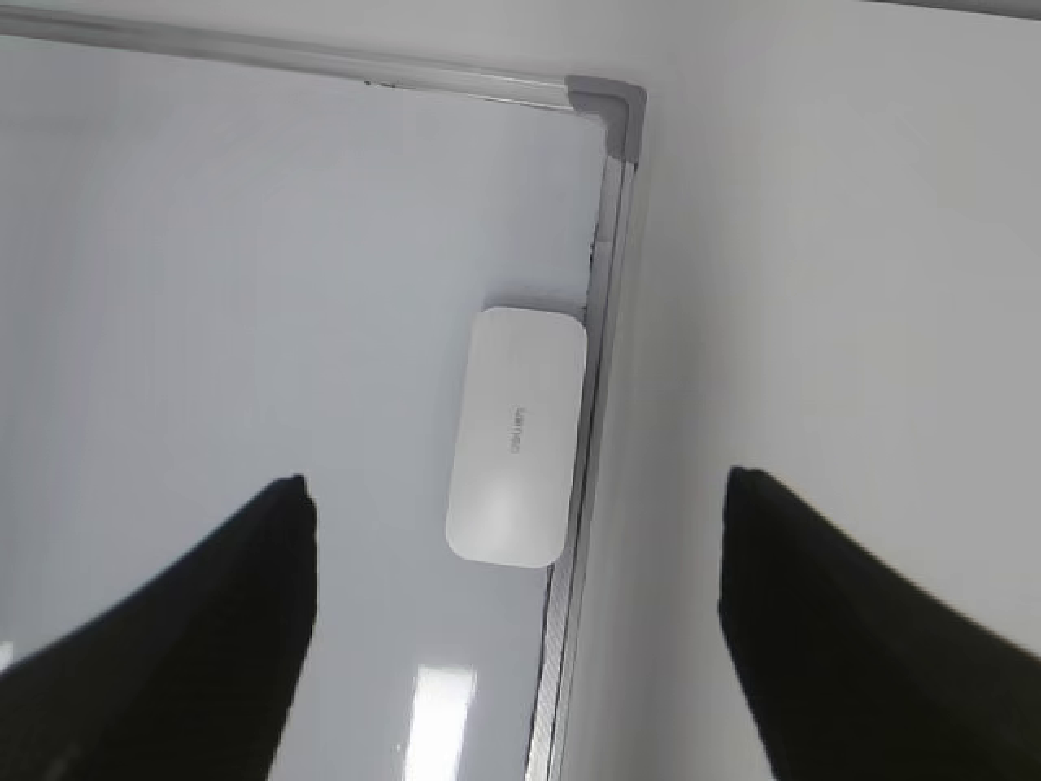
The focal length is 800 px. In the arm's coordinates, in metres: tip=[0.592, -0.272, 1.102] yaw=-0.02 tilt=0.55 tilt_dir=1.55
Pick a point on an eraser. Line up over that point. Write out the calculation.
Eraser: at (518, 435)
Spot straight below the gripper: (507, 479)
Offset right in the image ≈ 0.006 m
Offset up in the image ≈ 0.023 m
Image right, in the arm's axes = (cos(yaw), sin(yaw)) = (cos(-0.02), sin(-0.02)) = (1.000, -0.020)
Image up, in the arm's axes = (-sin(yaw), cos(yaw)) = (0.020, 1.000)
Move = offset right * image right + offset up * image up = 0.006 * (1.000, -0.020) + 0.023 * (0.020, 1.000) = (0.006, 0.023) m
Goal = tip + move = (0.592, -0.272) + (0.006, 0.023) = (0.598, -0.249) m
Distance to move = sqrt(0.006^2 + 0.023^2) = 0.024 m
Lined up already (within 0.02 m)? 0.024 >= 0.02, so no
